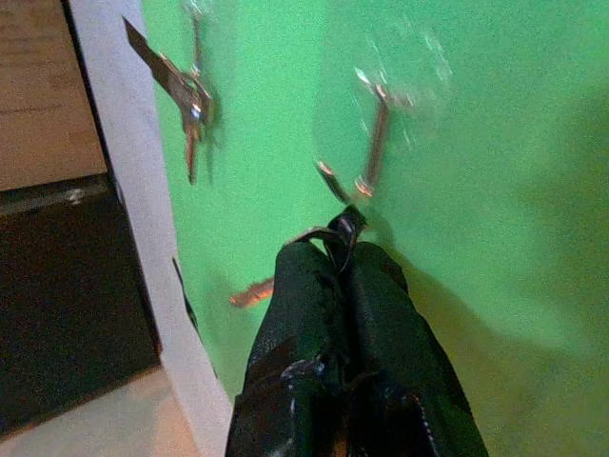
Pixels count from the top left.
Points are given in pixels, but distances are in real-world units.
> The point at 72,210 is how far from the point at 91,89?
About 16.8 cm, straight-line.
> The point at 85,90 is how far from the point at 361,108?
About 52.6 cm, straight-line.
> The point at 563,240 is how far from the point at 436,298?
About 3.4 cm, straight-line.
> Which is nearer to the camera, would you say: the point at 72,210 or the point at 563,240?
The point at 563,240, it seems.
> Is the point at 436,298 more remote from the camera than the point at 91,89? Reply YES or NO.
NO
